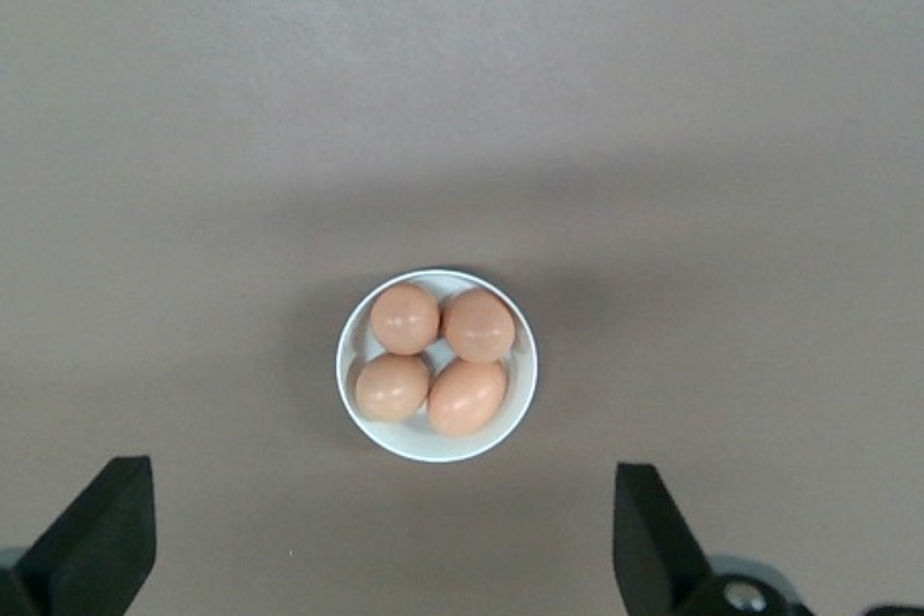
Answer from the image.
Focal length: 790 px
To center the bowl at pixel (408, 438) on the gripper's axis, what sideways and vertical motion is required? Left by 0.008 m, down by 0.128 m.
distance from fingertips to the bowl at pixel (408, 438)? 0.333 m.
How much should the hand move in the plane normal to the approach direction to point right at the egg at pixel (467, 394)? Right by 0.028 m, down by 0.094 m.
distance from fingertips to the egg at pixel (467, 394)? 0.310 m.
